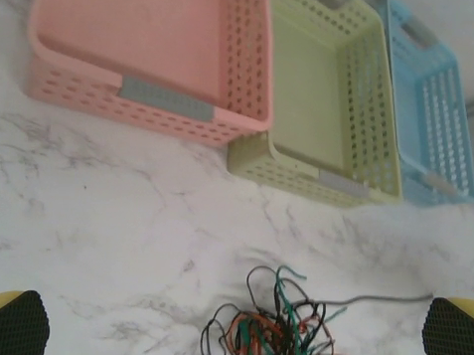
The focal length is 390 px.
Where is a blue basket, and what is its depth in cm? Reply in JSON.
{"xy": [433, 133], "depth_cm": 67.8}
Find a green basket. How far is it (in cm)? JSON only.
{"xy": [327, 150], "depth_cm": 53.1}
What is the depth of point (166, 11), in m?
0.429
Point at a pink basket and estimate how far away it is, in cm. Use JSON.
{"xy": [155, 44], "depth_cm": 40.8}
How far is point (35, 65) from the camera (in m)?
0.272
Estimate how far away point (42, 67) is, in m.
0.273
